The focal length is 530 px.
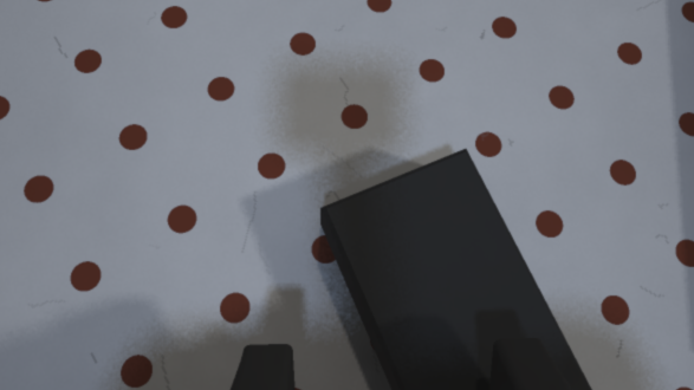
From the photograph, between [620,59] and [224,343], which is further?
[620,59]

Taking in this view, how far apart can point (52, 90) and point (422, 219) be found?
4.49 inches

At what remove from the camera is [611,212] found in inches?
6.01

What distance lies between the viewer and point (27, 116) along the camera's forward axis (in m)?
0.15

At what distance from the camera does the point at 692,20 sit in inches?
6.76

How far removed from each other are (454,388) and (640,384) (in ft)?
0.20

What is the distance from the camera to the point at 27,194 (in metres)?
0.14

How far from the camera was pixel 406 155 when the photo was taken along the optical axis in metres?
0.15

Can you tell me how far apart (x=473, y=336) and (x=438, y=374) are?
0.01 m

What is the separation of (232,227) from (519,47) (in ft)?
0.34

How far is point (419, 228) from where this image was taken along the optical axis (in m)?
0.13

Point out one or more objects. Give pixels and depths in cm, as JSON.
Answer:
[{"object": "block", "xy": [440, 283], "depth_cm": 12.3}]

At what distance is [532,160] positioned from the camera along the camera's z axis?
156mm

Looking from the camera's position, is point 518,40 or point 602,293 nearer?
point 602,293

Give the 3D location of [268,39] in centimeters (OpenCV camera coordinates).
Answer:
(-2.4, -4.8, 16.2)

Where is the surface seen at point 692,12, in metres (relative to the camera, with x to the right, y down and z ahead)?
(0.114, -0.060, 0.173)

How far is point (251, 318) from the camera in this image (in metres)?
0.14
